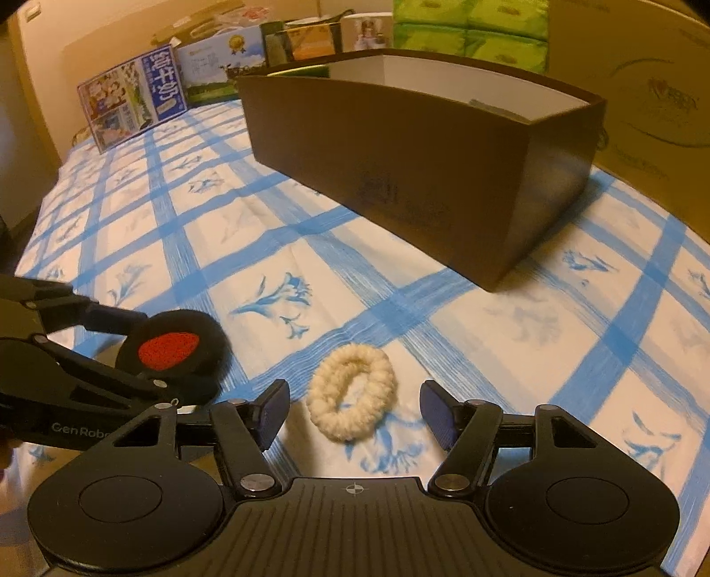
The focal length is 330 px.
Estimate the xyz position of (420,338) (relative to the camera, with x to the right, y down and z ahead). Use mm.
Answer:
(39, 20, 193)

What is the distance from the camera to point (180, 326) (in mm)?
195

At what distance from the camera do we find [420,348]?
18.8cm

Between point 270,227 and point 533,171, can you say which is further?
point 270,227

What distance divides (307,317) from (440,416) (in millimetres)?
121

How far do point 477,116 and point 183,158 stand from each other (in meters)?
0.471

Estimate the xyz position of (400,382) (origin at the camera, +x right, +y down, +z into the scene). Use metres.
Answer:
(0.025, 0.041, 0.175)

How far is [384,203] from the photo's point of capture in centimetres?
24.6

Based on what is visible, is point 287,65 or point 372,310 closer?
point 372,310

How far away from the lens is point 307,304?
217 millimetres

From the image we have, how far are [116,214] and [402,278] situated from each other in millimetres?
389

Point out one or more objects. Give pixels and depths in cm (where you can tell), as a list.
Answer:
- cream knitted ring [337,421]
- brown box [399,168]: 21.1 cm
- large cardboard box [643,89]

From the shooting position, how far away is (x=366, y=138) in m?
0.217

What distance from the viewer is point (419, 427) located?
6.19 inches

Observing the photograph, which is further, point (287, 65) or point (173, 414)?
point (287, 65)

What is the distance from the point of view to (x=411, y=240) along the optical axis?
24.6 centimetres

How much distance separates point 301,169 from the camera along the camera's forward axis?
313mm

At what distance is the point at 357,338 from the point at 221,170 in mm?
319
